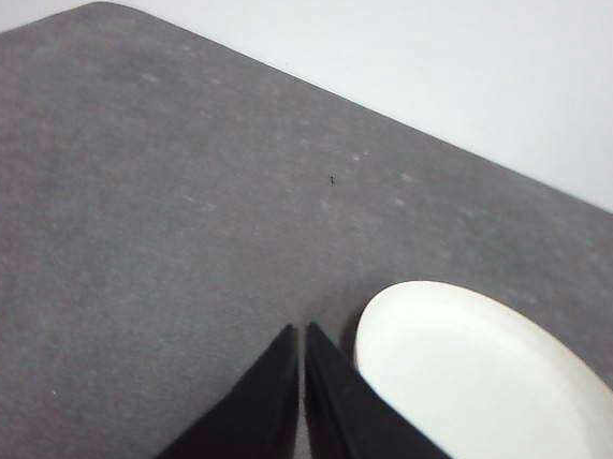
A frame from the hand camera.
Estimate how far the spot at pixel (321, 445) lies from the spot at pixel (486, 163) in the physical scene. 69.0 centimeters.
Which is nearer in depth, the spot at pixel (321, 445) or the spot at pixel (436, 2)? The spot at pixel (321, 445).
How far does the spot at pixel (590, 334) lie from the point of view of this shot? 44.3 centimeters.
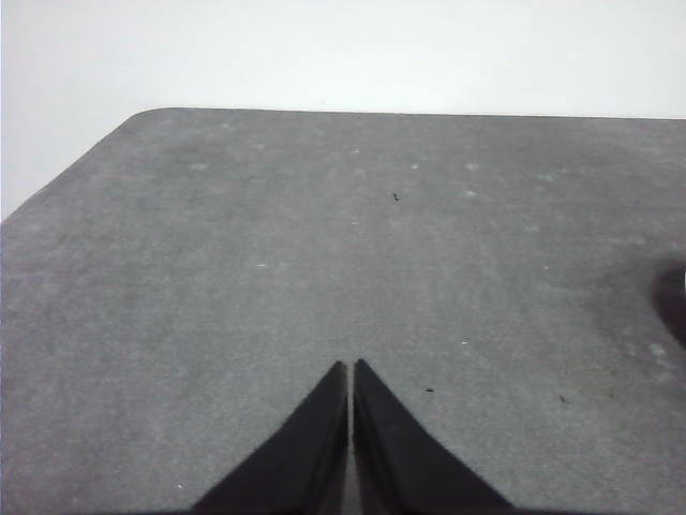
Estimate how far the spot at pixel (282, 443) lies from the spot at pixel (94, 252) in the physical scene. 34.6 centimeters.
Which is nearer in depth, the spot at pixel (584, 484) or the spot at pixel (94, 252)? The spot at pixel (584, 484).
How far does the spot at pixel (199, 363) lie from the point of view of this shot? 28.2 centimeters.
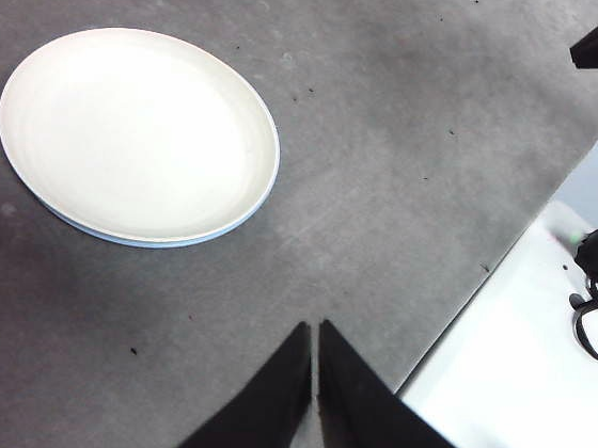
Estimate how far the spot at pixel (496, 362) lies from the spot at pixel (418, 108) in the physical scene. 27.8 centimeters.
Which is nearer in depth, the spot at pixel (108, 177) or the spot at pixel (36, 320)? The spot at pixel (36, 320).
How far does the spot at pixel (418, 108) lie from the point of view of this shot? 53.5 centimeters.
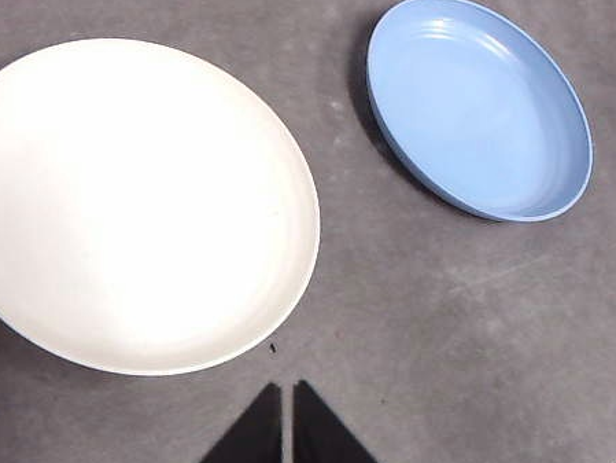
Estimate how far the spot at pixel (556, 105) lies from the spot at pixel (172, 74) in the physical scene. 32.2 centimeters.
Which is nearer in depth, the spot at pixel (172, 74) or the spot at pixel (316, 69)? The spot at pixel (172, 74).
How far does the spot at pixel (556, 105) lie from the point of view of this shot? 52.9 centimeters.
